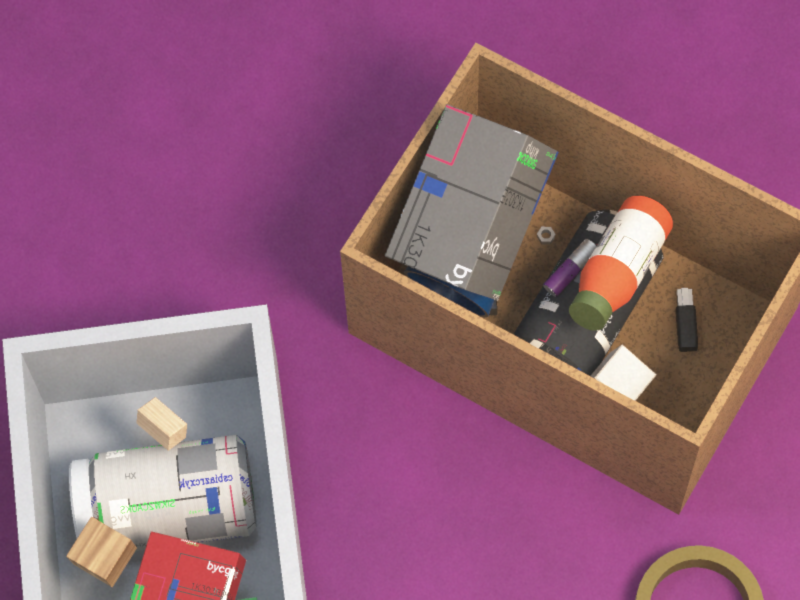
Distance of the bottle @ (620, 261) from the lens? No need to be exact.
=> In this image, the depth of the bottle @ (620, 261) is roughly 6 ft.
distance from the block @ (161, 423) to the battery @ (569, 268)? No need to be exact.
=> Between the block @ (161, 423) and the battery @ (569, 268), the distance is 1 ft.
From the viewpoint of this shot, is the block @ (161, 423) under 4 ft away?
=> no
Along the viewing direction, how far away is the cube @ (101, 551)? No need to be exact.
=> The cube @ (101, 551) has a depth from the camera of 6 ft.
Depth estimate for the battery @ (569, 268), please. No need to be exact.
=> The battery @ (569, 268) has a depth from the camera of 6 ft.
Quick one: depth of the spot at pixel (562, 518)? No need to be exact.
=> From where the picture was taken, the spot at pixel (562, 518) is about 6 ft away.
